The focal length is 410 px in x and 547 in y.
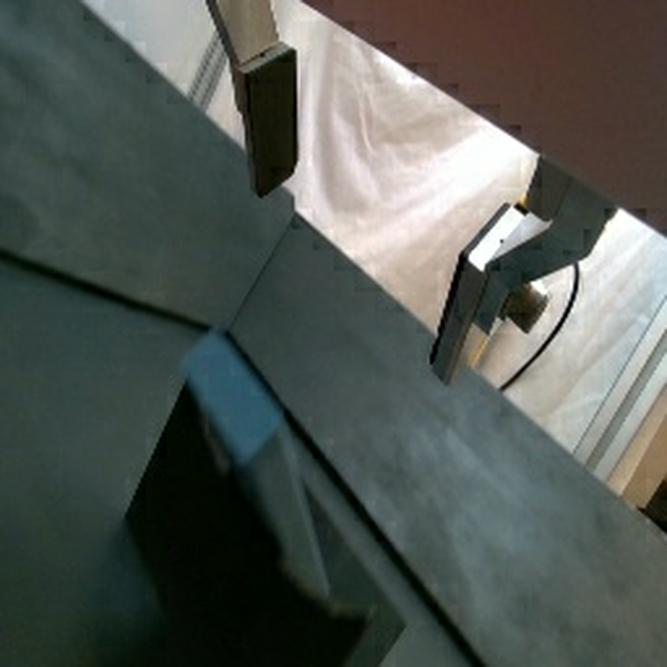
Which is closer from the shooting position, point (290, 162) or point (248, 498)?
point (290, 162)

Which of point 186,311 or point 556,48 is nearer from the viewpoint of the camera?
point 556,48

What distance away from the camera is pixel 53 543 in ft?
0.581

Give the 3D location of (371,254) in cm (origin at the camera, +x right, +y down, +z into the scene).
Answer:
(7.6, -10.3, 68.6)

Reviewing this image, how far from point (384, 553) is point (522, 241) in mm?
313

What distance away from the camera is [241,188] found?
21.57 inches

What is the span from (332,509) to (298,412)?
0.099 metres

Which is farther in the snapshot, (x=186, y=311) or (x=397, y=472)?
(x=186, y=311)

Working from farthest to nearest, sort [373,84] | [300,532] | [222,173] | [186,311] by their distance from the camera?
[373,84], [222,173], [186,311], [300,532]

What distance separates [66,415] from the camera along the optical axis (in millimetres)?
238

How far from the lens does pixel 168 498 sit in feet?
0.652

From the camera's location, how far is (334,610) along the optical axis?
14.6 centimetres

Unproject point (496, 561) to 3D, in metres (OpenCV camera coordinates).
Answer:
(0.151, 0.150, 0.358)

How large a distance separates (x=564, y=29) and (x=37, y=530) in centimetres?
22.3

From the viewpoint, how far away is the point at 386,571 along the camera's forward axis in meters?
0.348

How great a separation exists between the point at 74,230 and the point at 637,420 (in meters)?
0.599

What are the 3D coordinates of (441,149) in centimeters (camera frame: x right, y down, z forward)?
(18.5, -22.4, 65.0)

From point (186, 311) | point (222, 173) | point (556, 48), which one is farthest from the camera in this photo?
point (222, 173)

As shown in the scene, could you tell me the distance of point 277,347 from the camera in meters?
0.492

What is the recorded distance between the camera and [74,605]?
16.4cm

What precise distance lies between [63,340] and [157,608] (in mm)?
178

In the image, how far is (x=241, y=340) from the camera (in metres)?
0.499

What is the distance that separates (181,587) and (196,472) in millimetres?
40
